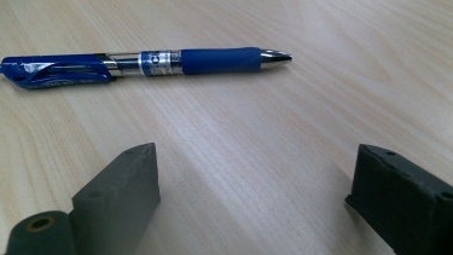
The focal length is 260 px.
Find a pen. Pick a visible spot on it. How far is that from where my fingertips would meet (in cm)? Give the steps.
Where the fingertips would meet: pixel (253, 158), depth ≈ 11.2 cm
Pen: pixel (44, 71), depth ≈ 12.5 cm
Forward = object depth - fingertip depth = 12.5 - 11.2 = 1.3 cm
Right of the fingertips ≈ -9.9 cm
Down from the fingertips ≈ -4.1 cm
Distance = √(forward² + right² + down²) = √(1.3² + (-9.9)² + (-4.1)²) = 10.8 cm
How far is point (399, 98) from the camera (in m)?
0.127
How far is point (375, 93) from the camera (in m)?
0.128
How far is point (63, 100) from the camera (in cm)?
12.6
